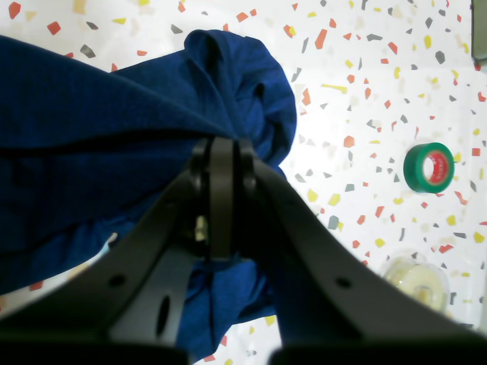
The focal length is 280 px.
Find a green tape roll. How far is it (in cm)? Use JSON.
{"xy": [434, 183], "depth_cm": 29.7}
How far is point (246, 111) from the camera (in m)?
0.21
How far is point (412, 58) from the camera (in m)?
0.30
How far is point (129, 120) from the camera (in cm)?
17.9
